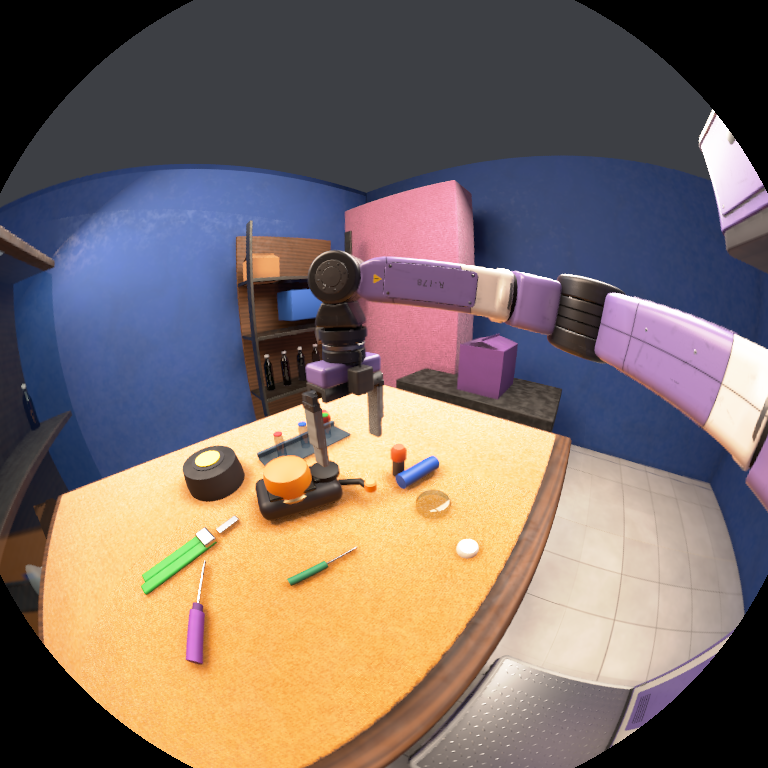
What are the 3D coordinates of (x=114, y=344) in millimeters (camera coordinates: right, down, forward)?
(-1772, -260, 1017)

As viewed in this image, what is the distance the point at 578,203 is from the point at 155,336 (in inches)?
131.32

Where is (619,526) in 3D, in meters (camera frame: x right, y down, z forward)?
(1.488, 0.901, 0.963)

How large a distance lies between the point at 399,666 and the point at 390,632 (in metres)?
0.063

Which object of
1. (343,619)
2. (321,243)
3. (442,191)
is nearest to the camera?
(343,619)

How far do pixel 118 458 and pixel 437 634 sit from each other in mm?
2186

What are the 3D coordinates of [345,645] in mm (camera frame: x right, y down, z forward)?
(-57, 390, 241)

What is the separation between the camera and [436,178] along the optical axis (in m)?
2.045

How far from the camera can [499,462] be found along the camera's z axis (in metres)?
0.677

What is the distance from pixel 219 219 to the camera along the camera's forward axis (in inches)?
53.46

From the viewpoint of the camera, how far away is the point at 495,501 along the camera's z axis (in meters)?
0.534

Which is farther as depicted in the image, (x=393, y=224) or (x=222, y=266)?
(x=393, y=224)

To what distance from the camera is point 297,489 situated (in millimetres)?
490

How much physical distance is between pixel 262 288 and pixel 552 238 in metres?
2.394

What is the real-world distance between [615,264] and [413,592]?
2.375 metres

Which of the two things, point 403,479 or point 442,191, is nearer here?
point 403,479

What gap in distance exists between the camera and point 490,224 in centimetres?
189.6

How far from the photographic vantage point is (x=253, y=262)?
1438 mm

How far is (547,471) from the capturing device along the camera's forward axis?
0.646m

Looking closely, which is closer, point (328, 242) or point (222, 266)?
point (222, 266)

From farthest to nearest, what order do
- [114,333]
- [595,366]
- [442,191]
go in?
1. [595,366]
2. [442,191]
3. [114,333]

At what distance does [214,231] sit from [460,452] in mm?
2067

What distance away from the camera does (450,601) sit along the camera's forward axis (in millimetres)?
313
